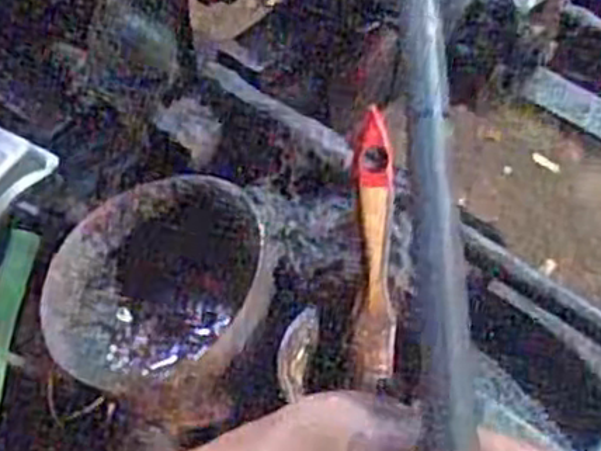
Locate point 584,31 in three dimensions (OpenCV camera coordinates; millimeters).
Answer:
(187, -127, 609)

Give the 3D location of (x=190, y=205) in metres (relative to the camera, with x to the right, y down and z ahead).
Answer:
(-0.061, -0.011, 0.525)

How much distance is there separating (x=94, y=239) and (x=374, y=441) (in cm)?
35.8

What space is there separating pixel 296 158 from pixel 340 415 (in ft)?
1.10

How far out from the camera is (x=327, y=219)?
0.51 metres

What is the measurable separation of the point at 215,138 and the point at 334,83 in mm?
135

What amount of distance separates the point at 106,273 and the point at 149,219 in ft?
0.13

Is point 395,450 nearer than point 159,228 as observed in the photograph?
Yes

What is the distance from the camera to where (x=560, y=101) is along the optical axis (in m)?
0.70

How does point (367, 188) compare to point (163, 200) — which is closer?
point (367, 188)

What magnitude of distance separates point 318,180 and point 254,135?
0.157 feet

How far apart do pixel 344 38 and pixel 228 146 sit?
136 mm

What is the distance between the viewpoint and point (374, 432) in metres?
0.20

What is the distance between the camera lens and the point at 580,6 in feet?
1.93

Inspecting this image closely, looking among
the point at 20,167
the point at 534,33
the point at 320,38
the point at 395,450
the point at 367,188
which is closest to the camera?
the point at 395,450

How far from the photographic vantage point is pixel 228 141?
551mm

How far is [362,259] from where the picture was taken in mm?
494

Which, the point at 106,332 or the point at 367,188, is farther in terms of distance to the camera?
the point at 106,332

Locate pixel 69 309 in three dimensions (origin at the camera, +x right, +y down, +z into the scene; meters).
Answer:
(-0.128, 0.047, 0.526)

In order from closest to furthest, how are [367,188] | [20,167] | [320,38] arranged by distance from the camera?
[367,188] < [20,167] < [320,38]

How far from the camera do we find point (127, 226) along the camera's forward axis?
53.2 cm

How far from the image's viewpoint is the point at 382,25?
61.2 centimetres

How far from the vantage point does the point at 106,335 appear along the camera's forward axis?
52.6 centimetres
